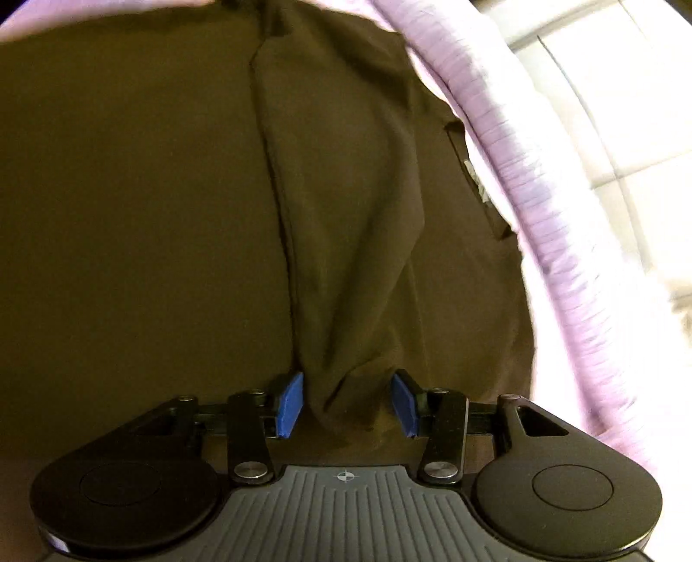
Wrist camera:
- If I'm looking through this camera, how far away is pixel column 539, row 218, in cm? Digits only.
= 42.1
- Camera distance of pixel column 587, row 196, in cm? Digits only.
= 36.9
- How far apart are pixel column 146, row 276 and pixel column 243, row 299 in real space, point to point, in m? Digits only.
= 0.048
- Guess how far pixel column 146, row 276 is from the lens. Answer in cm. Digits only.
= 12.8
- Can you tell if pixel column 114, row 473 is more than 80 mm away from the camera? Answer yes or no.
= No
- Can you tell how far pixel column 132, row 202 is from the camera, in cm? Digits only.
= 13.1
